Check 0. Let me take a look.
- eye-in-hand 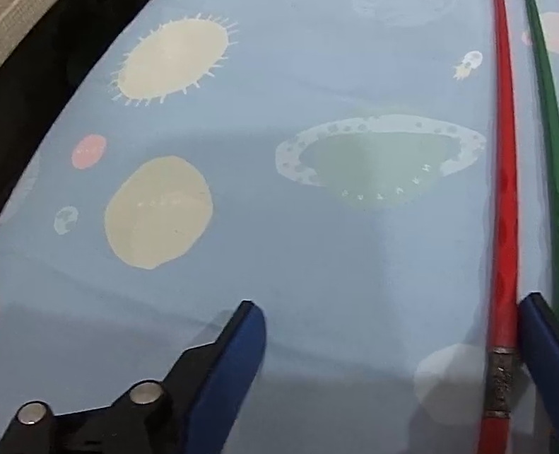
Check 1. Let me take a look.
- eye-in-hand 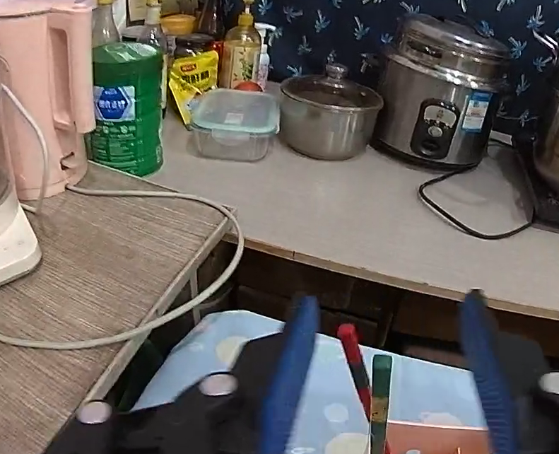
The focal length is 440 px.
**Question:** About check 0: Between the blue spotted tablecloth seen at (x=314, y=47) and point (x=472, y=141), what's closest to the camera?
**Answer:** Point (x=472, y=141)

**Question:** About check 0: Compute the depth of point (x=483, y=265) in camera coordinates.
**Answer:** About 119 mm

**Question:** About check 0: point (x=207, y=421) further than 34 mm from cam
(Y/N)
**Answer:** Y

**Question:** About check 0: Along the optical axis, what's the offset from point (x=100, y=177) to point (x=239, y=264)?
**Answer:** About -37 mm

